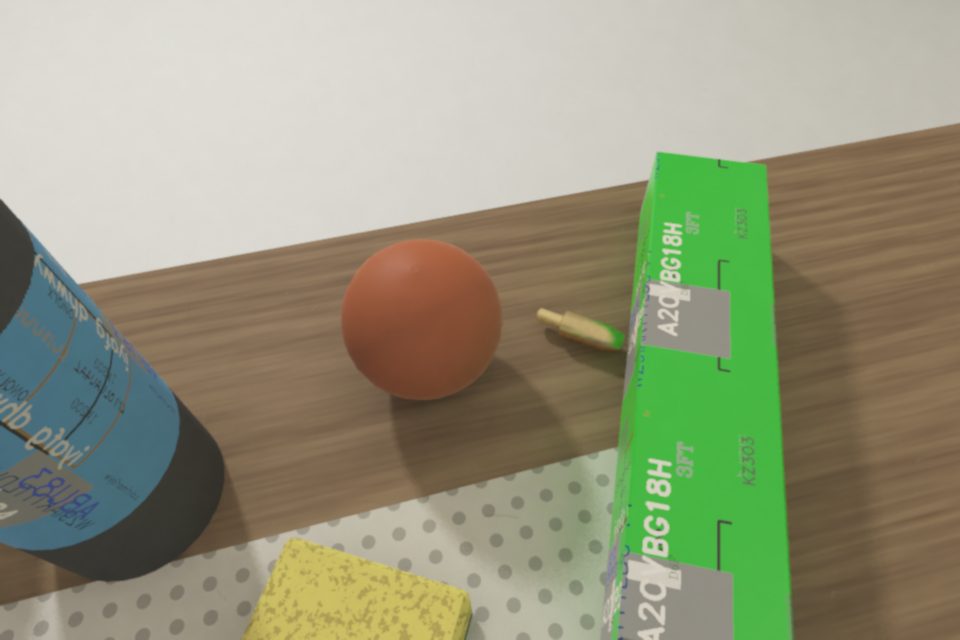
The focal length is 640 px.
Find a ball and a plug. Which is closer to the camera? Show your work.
Ball: at (421, 319), depth ≈ 20.2 cm
Plug: at (583, 330), depth ≈ 24.9 cm
Comparison: 20.2 < 24.9
Closer: ball
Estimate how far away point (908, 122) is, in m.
1.550
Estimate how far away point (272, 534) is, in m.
0.217
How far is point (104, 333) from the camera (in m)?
0.160
